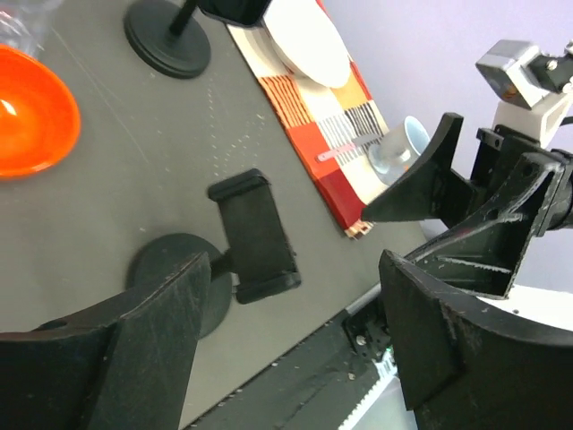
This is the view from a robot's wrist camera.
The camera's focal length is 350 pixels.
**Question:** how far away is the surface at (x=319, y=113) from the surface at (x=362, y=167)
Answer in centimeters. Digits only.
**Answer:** 12.8

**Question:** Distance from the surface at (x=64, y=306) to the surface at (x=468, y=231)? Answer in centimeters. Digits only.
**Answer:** 32.3

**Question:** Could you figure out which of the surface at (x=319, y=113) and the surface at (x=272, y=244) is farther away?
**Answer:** surface at (x=319, y=113)

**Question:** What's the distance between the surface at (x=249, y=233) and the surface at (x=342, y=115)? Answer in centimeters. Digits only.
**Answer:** 51.4

